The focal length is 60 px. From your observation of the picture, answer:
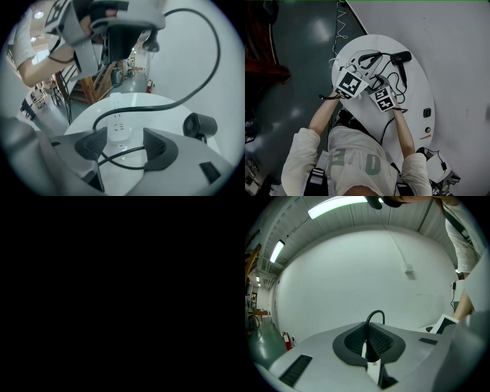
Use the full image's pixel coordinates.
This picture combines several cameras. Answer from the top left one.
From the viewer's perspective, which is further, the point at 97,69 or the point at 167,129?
the point at 167,129

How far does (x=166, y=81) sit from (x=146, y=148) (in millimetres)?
950

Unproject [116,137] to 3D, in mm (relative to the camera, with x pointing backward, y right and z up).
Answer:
(-115, -14, -86)

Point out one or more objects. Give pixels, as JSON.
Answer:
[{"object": "black hair dryer", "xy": [199, 126]}, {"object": "white power strip", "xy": [116, 124]}]

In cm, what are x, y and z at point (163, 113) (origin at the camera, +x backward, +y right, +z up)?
(-19.6, 15.9, -5.8)

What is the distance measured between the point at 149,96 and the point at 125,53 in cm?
24.6

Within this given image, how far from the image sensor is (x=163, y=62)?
32.29 inches

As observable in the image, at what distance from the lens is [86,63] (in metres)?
0.07

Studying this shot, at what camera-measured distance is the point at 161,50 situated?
892 mm

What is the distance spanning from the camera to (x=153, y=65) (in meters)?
1.73

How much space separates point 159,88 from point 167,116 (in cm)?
101.7

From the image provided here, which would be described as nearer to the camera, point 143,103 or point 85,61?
point 85,61

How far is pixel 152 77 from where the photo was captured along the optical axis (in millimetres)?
1664

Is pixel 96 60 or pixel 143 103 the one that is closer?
pixel 96 60

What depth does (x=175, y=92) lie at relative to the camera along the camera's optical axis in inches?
18.58

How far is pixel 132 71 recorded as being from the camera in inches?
147.85

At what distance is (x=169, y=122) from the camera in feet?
0.52

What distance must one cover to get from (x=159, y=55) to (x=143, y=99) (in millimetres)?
1525
